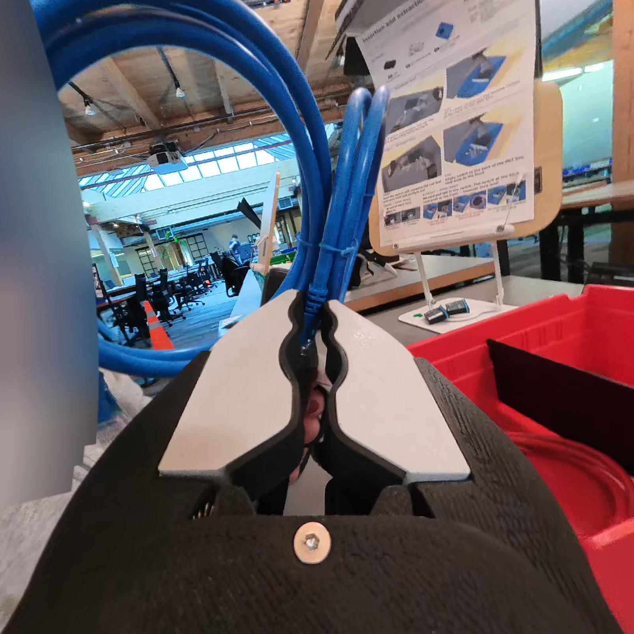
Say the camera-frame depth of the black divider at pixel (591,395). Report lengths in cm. 24.2
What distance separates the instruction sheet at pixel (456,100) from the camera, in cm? 57.8
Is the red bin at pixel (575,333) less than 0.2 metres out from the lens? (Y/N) N.
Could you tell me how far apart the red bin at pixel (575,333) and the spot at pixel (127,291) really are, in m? 5.254
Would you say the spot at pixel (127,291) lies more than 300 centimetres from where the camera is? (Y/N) Y.
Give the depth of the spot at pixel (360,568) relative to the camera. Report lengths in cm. 4.6
